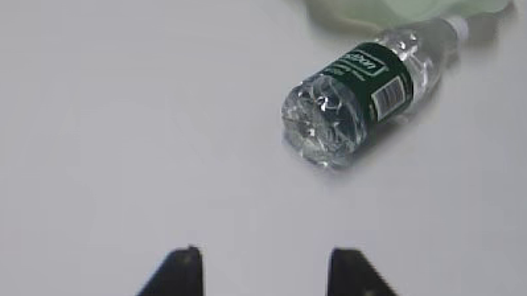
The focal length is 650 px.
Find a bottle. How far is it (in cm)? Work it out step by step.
Position in the image: (374, 85)
Opposite edges: (351, 50), (402, 111)
Apparent span = √((402 - 351)² + (111 - 50)²) = 80 px
Real span ≈ 5.6 cm
Depth = focal length · real span / apparent span = 650 · 5.6 / 80 = 45.5 cm
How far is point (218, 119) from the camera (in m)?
0.488
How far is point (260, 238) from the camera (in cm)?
41.9
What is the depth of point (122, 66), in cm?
52.0
